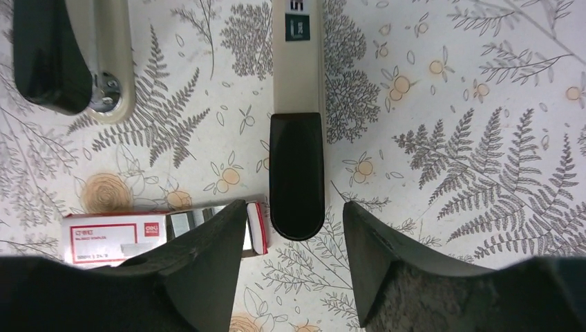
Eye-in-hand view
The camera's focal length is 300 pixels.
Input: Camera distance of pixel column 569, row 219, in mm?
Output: 200 millimeters.
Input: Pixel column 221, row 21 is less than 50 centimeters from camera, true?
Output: Yes.
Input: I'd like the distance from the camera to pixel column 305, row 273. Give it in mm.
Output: 220 millimeters.
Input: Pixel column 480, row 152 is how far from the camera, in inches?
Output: 7.8 inches.
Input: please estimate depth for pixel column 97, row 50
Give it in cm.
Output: 19.8 centimeters.
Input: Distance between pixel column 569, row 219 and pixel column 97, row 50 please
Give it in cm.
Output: 33.7 centimeters.
